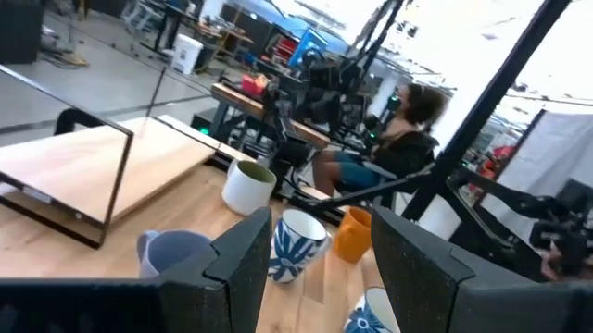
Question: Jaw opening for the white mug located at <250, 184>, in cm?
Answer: 10.1 centimetres.

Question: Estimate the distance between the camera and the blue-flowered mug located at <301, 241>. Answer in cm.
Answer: 45.2 centimetres.

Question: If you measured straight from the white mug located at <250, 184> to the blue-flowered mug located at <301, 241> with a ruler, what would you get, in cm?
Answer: 21.4 centimetres.

